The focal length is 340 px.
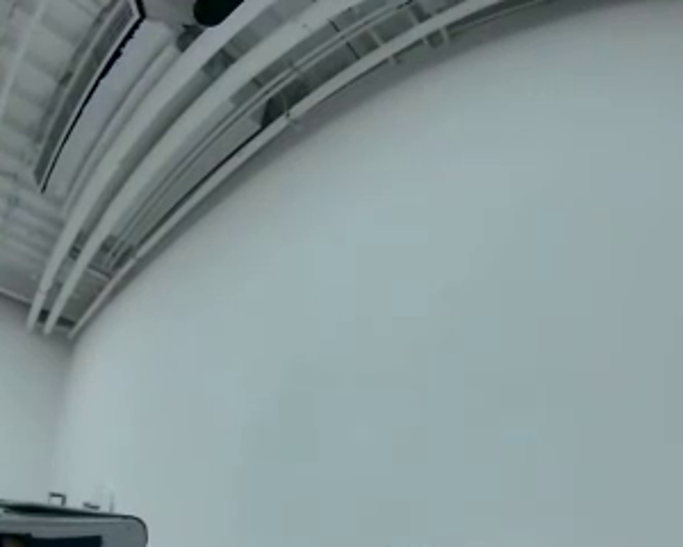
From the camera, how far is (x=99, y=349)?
2088mm

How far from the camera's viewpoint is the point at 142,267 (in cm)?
203.8

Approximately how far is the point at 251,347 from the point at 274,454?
29.8cm

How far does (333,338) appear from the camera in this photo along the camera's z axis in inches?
26.27

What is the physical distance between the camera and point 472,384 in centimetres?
43.2

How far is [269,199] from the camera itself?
1.194 m

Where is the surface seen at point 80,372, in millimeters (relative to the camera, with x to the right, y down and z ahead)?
(-2008, 606, 2315)

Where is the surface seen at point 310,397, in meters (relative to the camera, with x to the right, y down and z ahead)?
(-0.064, 0.232, 0.632)

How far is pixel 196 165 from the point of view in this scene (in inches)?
69.87

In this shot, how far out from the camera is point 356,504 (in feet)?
1.481

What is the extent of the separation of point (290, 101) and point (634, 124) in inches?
49.38

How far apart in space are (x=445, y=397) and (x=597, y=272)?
274mm

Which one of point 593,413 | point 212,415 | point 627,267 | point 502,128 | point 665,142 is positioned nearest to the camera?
point 593,413

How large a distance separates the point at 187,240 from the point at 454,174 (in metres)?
1.312

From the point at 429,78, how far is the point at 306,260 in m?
0.605

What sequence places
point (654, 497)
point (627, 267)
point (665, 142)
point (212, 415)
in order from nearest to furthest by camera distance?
point (654, 497) → point (627, 267) → point (665, 142) → point (212, 415)

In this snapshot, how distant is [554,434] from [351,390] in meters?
0.342

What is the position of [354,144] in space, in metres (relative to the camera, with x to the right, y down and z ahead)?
(0.029, -0.362, 1.002)

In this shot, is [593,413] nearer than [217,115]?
Yes

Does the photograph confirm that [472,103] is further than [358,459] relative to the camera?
Yes

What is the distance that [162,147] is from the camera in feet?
5.301

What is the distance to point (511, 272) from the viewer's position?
0.481 meters

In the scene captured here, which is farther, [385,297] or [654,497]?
[385,297]
